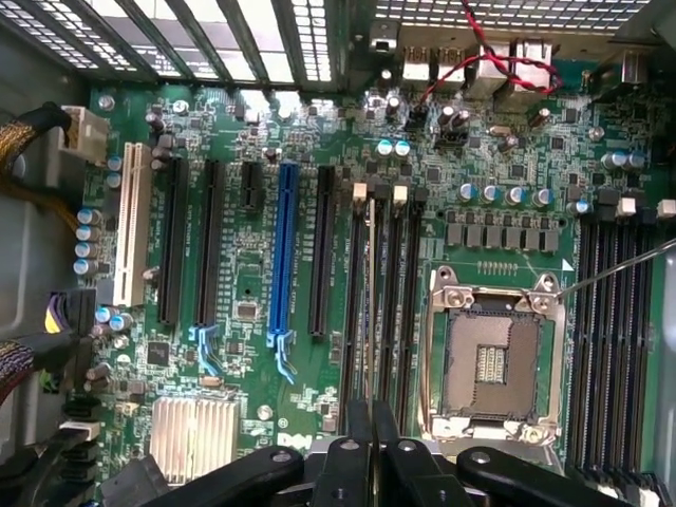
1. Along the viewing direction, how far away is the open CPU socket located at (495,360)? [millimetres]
Somewhere near 226 millimetres.
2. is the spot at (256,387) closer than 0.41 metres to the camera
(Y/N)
Y
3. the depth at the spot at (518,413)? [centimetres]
Somewhere near 22.3 centimetres.
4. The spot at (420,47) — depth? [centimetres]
Its depth is about 21.0 centimetres.
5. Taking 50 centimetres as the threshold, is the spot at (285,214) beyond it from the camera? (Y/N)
N
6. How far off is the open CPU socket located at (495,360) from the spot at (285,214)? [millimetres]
Roughly 139 millimetres in a straight line.
